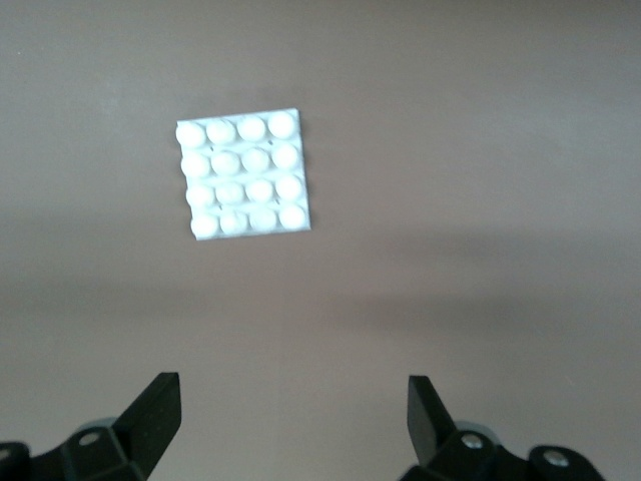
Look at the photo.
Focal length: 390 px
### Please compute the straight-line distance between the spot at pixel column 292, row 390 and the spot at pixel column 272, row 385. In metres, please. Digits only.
0.025

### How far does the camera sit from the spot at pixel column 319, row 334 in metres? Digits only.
0.452

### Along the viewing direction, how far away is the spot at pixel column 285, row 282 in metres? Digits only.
0.442

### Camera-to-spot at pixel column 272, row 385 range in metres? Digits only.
0.465

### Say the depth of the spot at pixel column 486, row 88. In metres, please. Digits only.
0.401

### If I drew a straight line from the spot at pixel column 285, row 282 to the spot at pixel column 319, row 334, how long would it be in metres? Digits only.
0.074

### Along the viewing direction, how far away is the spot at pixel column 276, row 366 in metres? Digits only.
0.460

